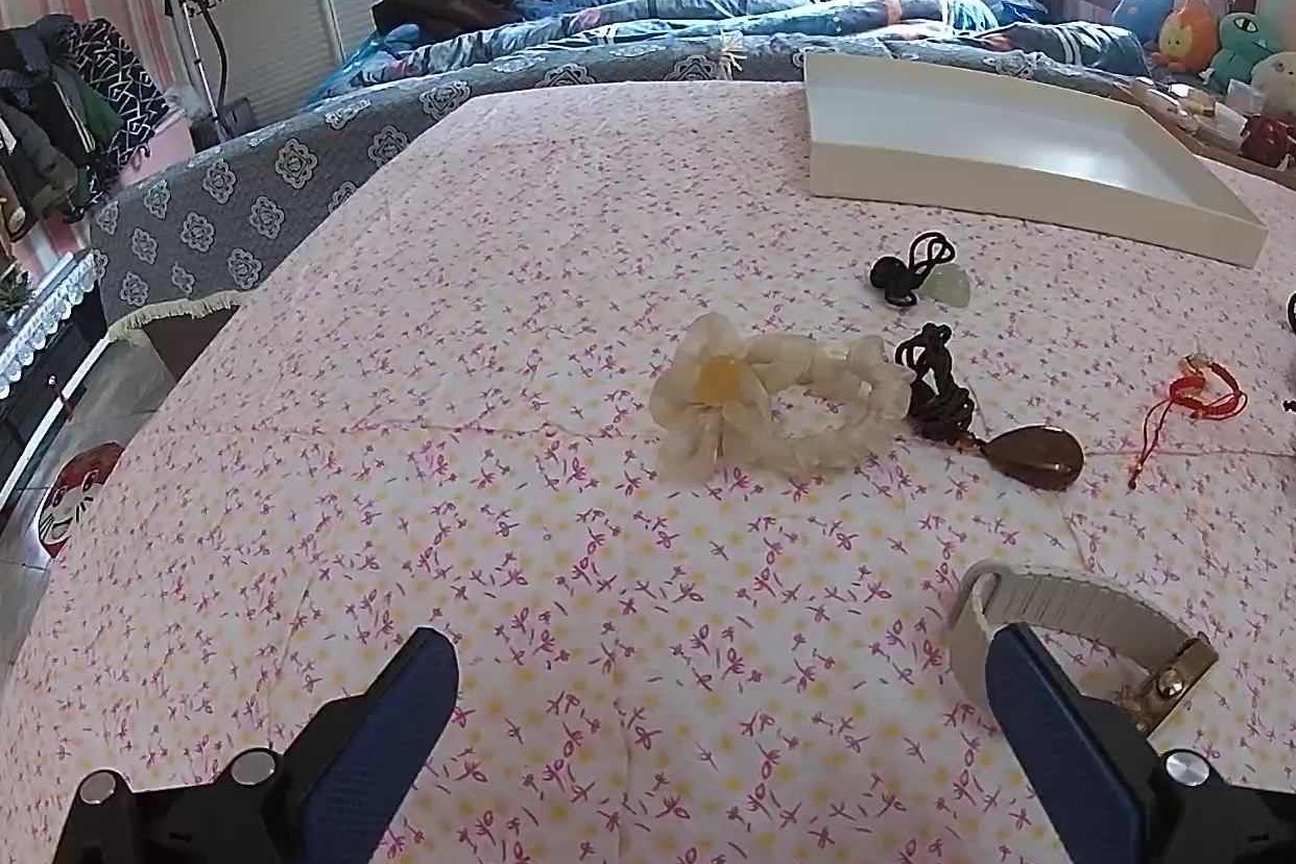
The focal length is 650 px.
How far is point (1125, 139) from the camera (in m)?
0.463
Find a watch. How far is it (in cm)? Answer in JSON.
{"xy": [999, 596], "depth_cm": 16.7}
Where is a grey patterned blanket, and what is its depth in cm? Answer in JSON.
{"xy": [193, 238], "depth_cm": 81.9}
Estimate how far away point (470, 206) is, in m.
0.367
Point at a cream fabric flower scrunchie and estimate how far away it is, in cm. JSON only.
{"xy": [709, 403], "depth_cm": 21.6}
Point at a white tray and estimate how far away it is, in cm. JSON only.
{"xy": [924, 134], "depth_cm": 42.4}
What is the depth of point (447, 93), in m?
0.738
